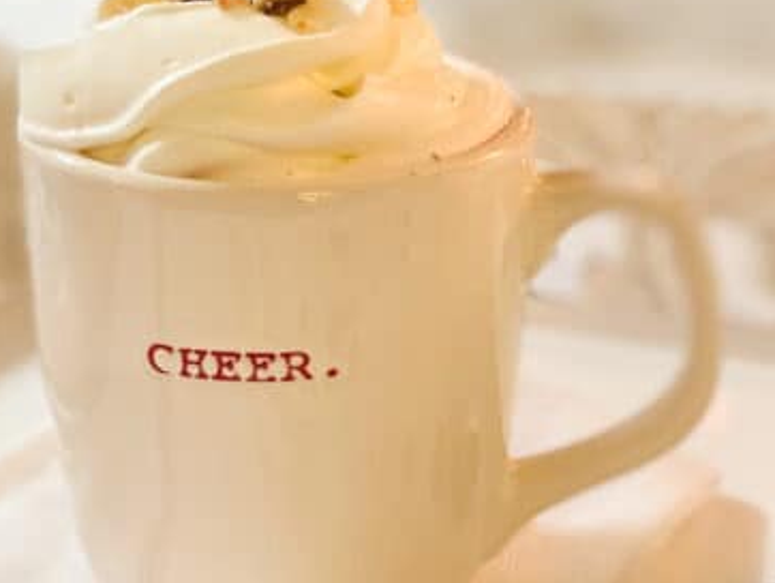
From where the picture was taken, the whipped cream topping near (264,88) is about 44 cm away.
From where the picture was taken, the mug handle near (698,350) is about 49 cm away.
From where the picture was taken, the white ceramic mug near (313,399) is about 44 cm away.
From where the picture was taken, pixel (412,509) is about 46 cm away.
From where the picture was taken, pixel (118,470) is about 45 cm away.
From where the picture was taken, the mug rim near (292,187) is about 43 cm away.
